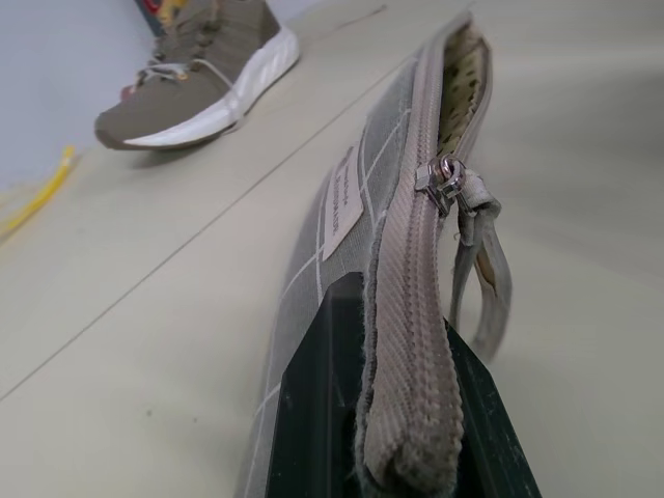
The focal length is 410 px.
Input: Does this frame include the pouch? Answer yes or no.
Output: Yes
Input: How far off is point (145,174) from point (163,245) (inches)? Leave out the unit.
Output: 6.0
